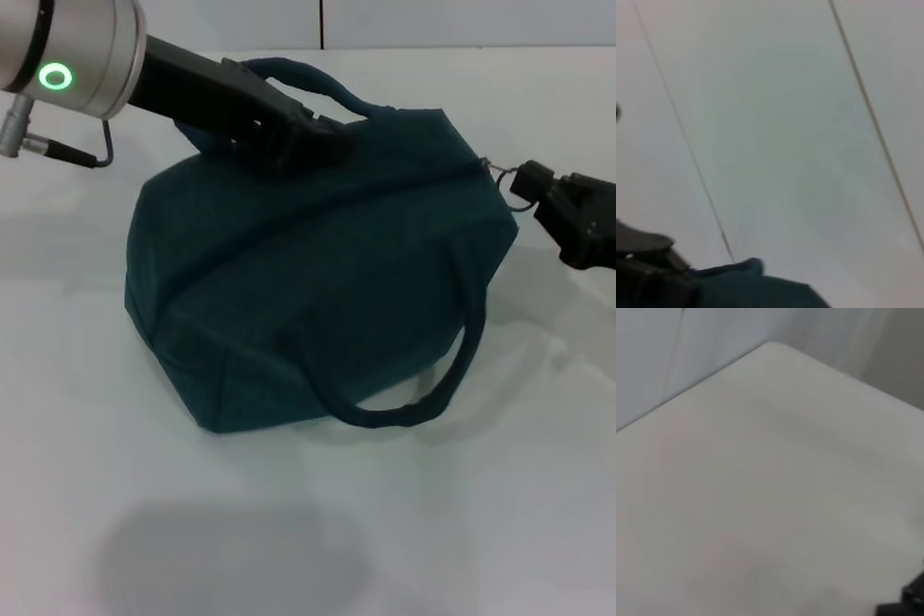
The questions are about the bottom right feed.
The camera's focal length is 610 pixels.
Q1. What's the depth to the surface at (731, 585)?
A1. 459 mm

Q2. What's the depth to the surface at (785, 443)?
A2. 640 mm

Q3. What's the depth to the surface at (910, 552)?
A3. 561 mm

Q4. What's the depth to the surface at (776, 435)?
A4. 645 mm

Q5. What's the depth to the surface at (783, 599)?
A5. 465 mm

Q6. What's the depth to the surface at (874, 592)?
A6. 505 mm

